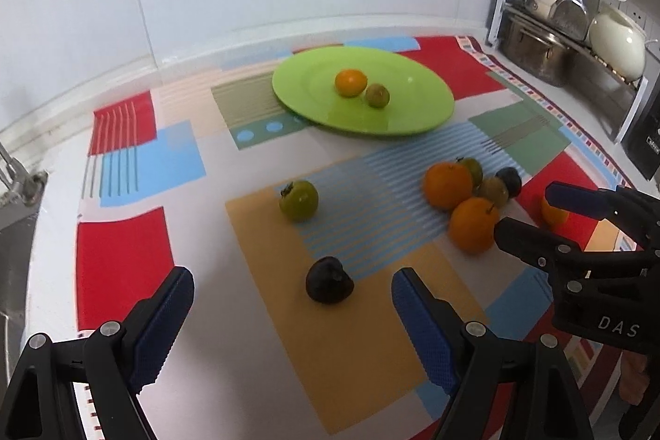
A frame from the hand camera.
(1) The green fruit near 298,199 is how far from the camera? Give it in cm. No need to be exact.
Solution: 19cm
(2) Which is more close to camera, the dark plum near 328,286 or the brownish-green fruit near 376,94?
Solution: The dark plum
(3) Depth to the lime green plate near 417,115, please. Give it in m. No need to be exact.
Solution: 0.28m
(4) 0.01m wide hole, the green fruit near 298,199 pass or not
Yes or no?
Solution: No
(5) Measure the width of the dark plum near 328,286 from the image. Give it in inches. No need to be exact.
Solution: 1in
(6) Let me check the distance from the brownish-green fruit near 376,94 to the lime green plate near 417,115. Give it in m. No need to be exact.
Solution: 0.05m
